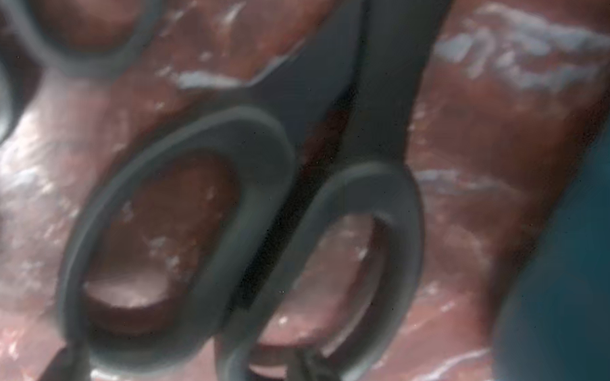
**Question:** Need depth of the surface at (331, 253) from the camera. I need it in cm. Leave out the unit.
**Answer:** 11.0

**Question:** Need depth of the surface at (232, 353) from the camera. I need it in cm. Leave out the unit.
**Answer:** 10.4

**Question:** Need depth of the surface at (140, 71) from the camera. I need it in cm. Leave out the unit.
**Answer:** 7.5

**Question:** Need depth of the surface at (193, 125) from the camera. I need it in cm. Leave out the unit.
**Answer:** 8.0

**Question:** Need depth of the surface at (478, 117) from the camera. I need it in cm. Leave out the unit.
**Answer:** 10.1

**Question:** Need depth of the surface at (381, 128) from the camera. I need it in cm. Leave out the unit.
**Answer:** 8.9

